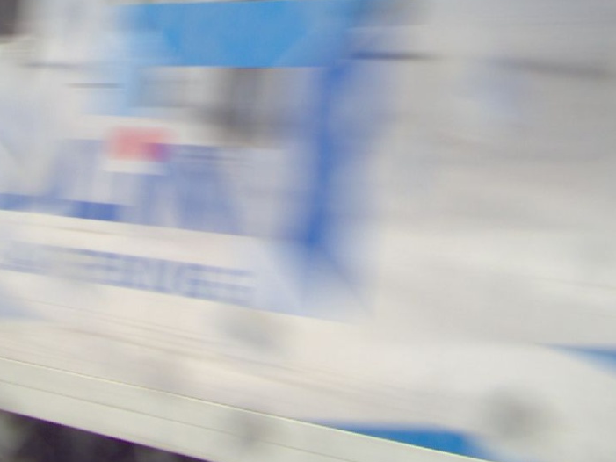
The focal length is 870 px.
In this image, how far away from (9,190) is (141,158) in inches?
18.1

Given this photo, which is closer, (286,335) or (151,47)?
(286,335)

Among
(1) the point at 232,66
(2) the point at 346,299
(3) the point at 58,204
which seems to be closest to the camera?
(2) the point at 346,299

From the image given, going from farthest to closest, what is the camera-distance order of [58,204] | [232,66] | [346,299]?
[58,204] > [232,66] > [346,299]

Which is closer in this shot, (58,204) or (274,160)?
(274,160)

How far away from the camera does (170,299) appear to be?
2299mm

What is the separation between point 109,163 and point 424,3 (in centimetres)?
92

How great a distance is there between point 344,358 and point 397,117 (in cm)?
58

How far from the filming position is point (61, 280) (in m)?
2.40

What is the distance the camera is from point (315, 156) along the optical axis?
88.1 inches

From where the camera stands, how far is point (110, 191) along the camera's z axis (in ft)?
7.91

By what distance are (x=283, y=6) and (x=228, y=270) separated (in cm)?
67

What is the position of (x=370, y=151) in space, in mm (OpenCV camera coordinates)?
(145, -186, 2203)

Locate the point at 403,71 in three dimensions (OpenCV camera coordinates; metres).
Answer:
(0.22, -0.37, 2.20)

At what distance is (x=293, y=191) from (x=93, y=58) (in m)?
0.73

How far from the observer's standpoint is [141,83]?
2411 mm

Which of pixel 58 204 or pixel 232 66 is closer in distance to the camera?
pixel 232 66

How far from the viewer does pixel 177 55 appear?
93.5 inches

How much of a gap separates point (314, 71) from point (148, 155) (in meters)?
0.50

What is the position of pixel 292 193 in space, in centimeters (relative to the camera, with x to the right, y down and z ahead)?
(-5, -9, 225)

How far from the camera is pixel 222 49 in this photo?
7.61ft

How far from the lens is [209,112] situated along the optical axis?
2.34 meters

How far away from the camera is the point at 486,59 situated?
83.8 inches
